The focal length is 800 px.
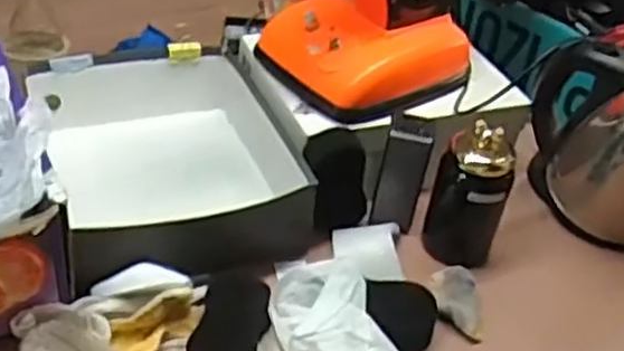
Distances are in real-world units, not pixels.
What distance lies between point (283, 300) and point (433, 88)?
0.328 metres

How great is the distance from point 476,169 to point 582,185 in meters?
0.174

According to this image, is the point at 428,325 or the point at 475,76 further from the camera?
the point at 475,76

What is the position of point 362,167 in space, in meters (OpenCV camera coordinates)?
(0.054, -0.009, 0.858)

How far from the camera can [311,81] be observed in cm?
88.3

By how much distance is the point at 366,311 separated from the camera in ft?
2.482

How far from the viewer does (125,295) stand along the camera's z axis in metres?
0.740

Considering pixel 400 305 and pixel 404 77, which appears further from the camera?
pixel 404 77

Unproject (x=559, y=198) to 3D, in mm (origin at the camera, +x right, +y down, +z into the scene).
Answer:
(292, 27, 949)

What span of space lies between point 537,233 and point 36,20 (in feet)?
2.146

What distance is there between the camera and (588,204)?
0.929m

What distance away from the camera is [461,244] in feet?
2.845

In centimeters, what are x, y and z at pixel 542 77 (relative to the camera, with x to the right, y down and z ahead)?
(26.2, -11.1, 91.4)

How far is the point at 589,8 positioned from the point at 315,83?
443 mm

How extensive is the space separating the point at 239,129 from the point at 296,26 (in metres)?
0.171

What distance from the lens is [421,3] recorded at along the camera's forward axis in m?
0.902

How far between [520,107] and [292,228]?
1.055ft

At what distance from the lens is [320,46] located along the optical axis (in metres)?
0.894

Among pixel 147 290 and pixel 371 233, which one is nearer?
pixel 147 290

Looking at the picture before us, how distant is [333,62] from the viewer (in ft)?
2.889

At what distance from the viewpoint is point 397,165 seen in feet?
2.874

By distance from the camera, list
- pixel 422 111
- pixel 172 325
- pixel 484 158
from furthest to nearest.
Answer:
pixel 422 111 > pixel 484 158 > pixel 172 325

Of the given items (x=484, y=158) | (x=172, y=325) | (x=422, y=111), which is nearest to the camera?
(x=172, y=325)
